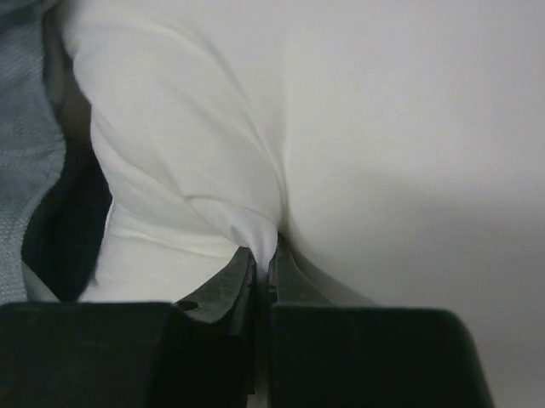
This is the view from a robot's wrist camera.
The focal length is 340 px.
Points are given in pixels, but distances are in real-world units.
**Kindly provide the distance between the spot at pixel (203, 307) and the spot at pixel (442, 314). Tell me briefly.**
Straight line: 5.3 cm.

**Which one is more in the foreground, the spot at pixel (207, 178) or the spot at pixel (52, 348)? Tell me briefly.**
Looks like the spot at pixel (52, 348).

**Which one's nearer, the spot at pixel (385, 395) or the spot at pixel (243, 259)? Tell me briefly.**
I'd say the spot at pixel (385, 395).

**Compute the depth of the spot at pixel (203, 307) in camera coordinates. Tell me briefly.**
7.3 cm from the camera.

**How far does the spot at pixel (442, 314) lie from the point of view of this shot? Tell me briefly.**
I'd estimate 3.3 cm.

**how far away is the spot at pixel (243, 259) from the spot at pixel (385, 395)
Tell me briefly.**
approx 8.6 cm

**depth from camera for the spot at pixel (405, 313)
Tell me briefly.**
3.3 cm.

